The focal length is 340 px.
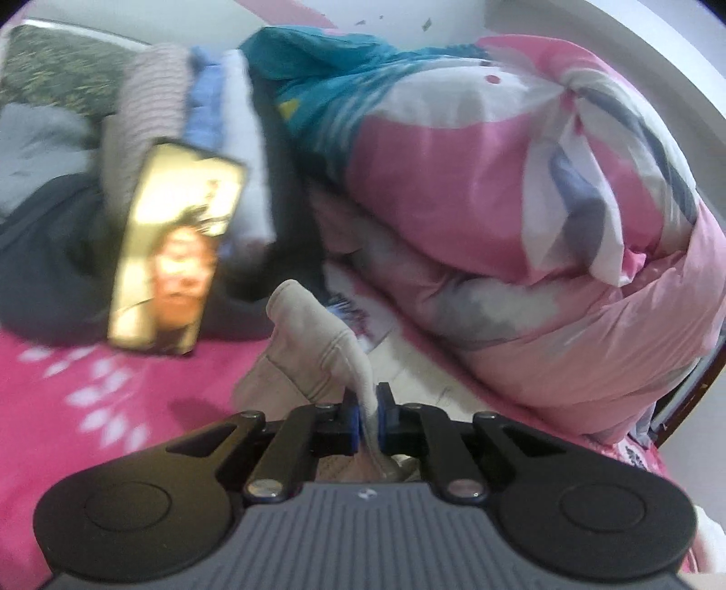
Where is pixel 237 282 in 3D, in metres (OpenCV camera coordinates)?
(-0.109, -0.024, 0.276)

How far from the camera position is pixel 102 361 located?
0.180m

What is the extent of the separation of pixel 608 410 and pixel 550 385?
161mm

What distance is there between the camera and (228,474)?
67 millimetres

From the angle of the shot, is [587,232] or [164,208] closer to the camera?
[164,208]

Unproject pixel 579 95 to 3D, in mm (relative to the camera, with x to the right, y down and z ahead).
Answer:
(293, -292, 322)

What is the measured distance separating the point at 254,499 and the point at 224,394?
0.656 feet

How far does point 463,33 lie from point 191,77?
2.462 metres

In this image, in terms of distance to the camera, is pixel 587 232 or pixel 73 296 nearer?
pixel 73 296

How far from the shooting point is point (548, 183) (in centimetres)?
33.8

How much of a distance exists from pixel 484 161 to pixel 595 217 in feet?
0.511

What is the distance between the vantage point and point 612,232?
293mm

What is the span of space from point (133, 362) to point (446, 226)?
38.7 centimetres

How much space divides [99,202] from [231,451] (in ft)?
0.932

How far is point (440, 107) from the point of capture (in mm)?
389

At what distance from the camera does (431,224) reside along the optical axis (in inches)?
17.39

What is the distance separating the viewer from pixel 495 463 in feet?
0.244

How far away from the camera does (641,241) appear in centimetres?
32.6

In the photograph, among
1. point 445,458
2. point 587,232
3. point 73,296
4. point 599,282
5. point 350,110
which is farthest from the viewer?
point 350,110

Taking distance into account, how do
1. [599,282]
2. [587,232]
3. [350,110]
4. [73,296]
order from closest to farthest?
[73,296] < [587,232] < [599,282] < [350,110]

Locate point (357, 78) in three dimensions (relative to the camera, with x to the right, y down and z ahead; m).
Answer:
(-0.011, -0.363, 0.441)

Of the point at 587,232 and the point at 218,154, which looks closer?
the point at 218,154

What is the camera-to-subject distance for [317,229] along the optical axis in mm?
441
